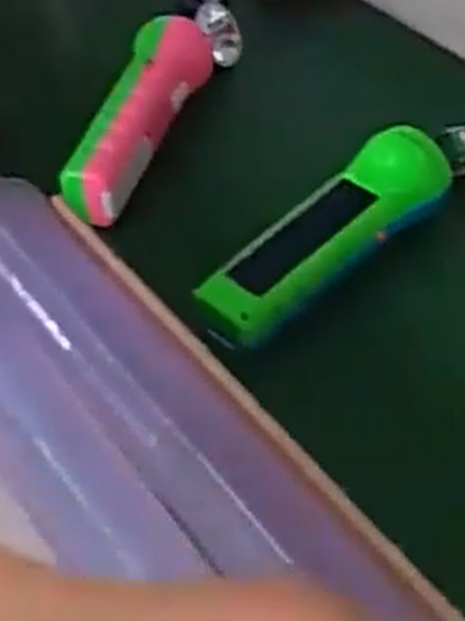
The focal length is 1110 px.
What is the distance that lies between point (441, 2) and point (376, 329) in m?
0.26

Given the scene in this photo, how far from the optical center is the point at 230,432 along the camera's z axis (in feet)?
1.57

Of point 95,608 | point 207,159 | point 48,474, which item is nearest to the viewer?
point 95,608

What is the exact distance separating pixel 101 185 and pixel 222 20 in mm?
183

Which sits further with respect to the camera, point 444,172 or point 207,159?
point 207,159

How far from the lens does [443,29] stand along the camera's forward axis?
799 millimetres

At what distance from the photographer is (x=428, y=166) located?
23.45 inches

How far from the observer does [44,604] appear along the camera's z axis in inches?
11.33

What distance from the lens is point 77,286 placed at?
1.817 ft

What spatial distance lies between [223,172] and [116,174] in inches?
6.87

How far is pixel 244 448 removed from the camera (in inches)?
18.65

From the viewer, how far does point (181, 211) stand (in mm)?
817

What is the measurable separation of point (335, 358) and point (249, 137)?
0.18 m

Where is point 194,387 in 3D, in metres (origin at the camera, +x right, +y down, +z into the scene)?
(-0.017, 0.034, 0.498)

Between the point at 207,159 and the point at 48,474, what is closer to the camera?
the point at 48,474

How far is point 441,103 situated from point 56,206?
29.1 cm

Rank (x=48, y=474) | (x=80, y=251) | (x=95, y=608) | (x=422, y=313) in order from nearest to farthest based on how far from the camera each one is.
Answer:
(x=95, y=608), (x=48, y=474), (x=80, y=251), (x=422, y=313)

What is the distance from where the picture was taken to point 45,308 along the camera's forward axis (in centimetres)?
54.6

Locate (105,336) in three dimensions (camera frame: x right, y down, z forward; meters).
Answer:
(-0.061, 0.012, 0.532)

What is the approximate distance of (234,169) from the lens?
0.81 m

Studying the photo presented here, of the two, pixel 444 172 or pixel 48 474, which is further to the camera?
pixel 444 172

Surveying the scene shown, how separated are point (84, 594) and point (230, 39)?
1.751 ft

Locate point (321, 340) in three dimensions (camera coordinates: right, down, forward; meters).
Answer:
(0.059, 0.020, 0.742)
